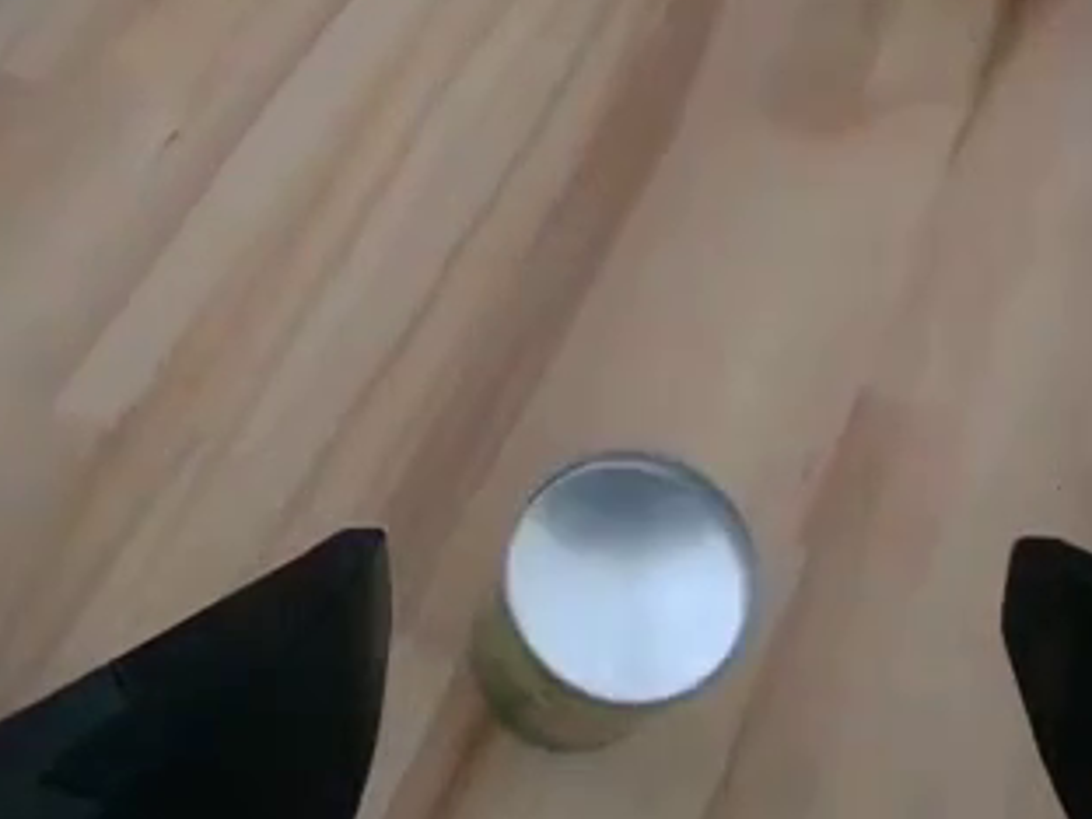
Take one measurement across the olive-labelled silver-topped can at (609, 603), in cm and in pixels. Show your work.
Physical size ≈ 6.3 cm
Edges: (505, 562), (733, 652)
Size in pixels = √((733 − 505)² + (652 − 562)²) = 245 px
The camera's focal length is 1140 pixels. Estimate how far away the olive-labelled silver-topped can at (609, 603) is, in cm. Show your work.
Depth = focal length × physical size ÷ size in pixels = 1140 × 6.3 ÷ 245 = 29.3 cm
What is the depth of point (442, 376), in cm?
40.9
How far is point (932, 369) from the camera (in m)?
0.451
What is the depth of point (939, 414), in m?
0.444
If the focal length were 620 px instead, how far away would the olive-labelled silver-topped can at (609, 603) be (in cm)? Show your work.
Depth = focal length × physical size ÷ size in pixels = 620 × 6.3 ÷ 245 = 15.9 cm
